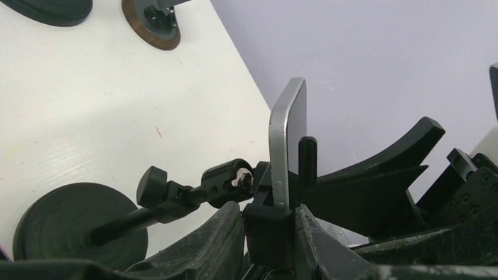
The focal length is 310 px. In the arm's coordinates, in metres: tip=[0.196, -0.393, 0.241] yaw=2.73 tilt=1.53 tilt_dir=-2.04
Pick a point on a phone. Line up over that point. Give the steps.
Phone: pixel (288, 131)
Spot straight below the gripper: (268, 208)
Error right in the picture ≈ -0.022 m, after correcting for the viewing angle (in raw pixels, the point is right of the landing spot)
Error up in the picture ≈ 0.018 m
Picture right, in the arm's axes = (cos(yaw), sin(yaw)) = (cos(2.73), sin(2.73)) = (-0.916, 0.400)
Picture up, in the arm's axes = (-sin(yaw), cos(yaw)) = (-0.400, -0.916)
Move = error right × picture right + error up × picture up = -0.022 × (-0.916, 0.400) + 0.018 × (-0.400, -0.916) = (0.013, -0.025) m
New position = tip + move = (0.196, -0.393) + (0.013, -0.025) = (0.209, -0.418) m
Distance to move = √(0.013² + (-0.025)²) = 0.028 m
Already lined up (within 0.02 m)? 0.028 ≥ 0.02, so no
